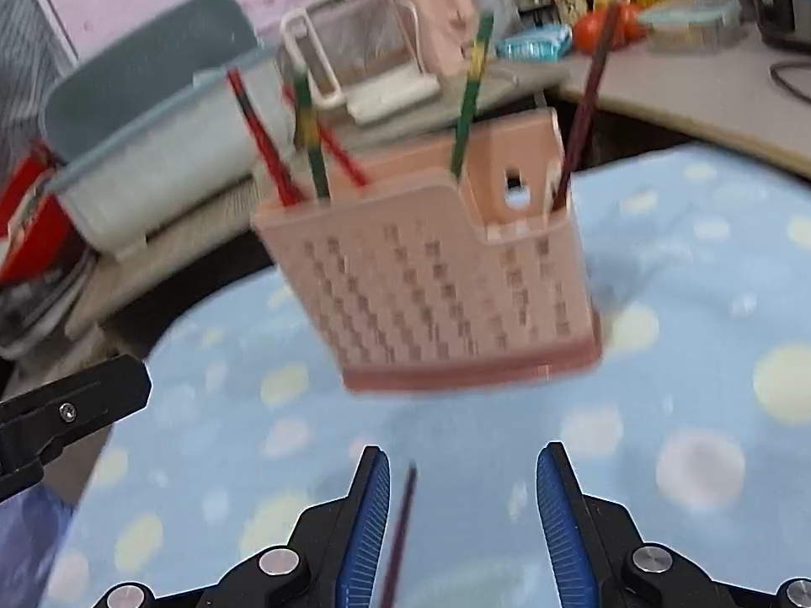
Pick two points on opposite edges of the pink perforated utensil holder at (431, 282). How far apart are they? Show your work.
Actual span ≈ 15.8 cm
Opposite edges: (398, 146), (452, 387)
Apparent span = sqrt((452 - 398)^2 + (387 - 146)^2) = 247 px
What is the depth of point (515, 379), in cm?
33.0
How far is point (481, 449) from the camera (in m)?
0.30
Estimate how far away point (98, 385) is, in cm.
12.7
